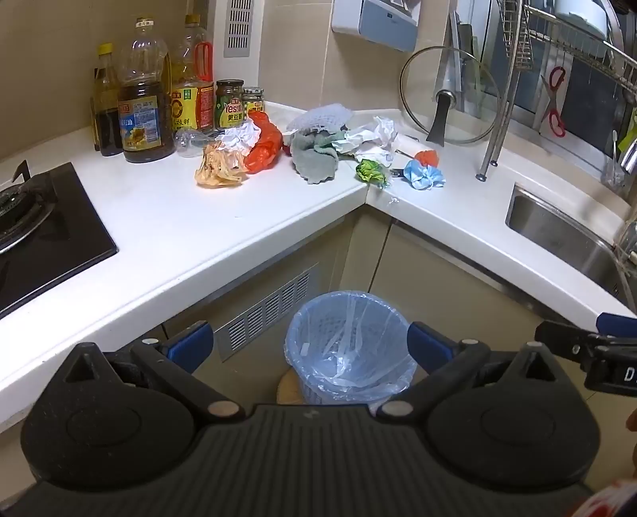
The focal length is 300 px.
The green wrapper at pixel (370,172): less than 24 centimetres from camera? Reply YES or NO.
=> NO
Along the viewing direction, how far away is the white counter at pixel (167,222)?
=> Around 34.4 centimetres
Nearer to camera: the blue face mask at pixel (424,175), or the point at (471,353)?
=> The point at (471,353)
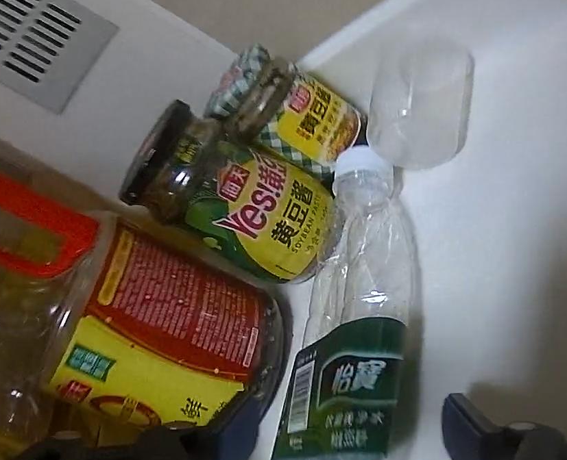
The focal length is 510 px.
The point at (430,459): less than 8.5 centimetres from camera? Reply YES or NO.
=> NO
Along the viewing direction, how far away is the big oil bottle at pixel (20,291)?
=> Around 23.9 centimetres
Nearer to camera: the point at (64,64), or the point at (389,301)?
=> The point at (389,301)
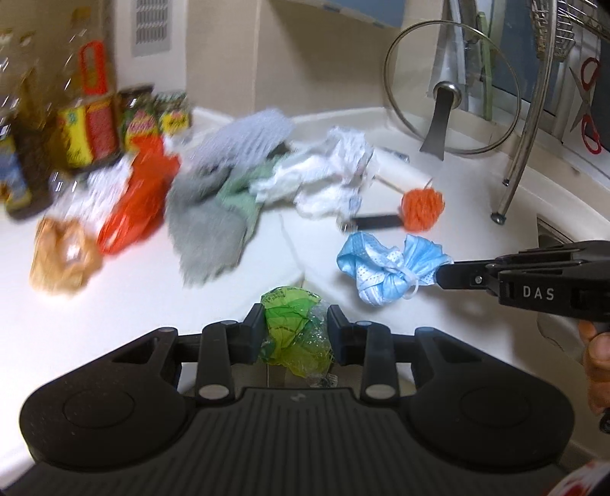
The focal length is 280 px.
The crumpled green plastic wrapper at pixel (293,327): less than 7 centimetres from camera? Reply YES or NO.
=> NO
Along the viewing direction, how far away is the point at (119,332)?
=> Around 18.4 centimetres
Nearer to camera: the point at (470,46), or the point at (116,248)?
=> The point at (116,248)
